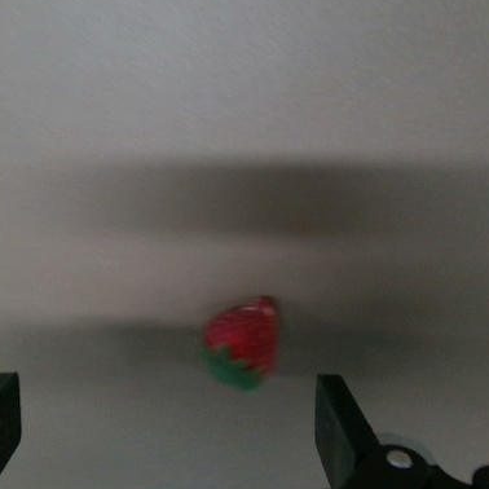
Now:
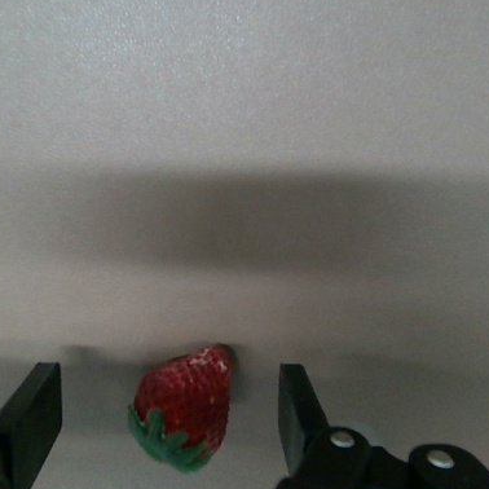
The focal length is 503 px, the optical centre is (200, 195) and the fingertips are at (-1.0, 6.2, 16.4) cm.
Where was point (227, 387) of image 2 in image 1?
[274, 327]
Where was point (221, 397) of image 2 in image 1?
[270, 335]
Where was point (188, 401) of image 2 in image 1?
[244, 338]
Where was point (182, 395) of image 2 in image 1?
[239, 334]
